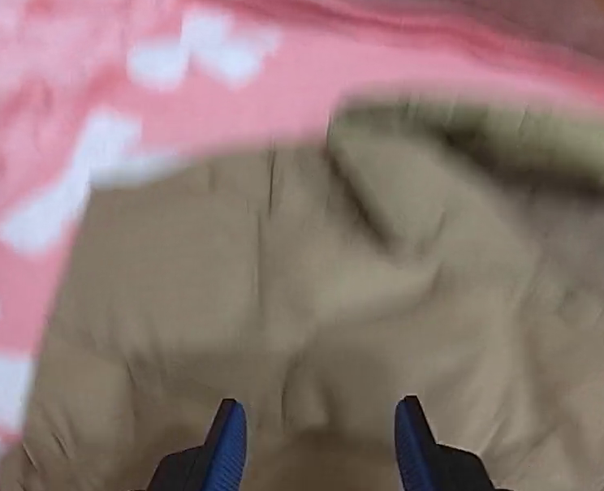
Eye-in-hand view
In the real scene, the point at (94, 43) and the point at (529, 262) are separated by 330 mm, point to point.
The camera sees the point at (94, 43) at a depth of 334 mm.
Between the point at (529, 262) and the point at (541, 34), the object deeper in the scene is the point at (541, 34).
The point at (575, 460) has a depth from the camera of 156 mm.
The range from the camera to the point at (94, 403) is 171 mm.
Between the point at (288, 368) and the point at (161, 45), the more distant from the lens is the point at (161, 45).
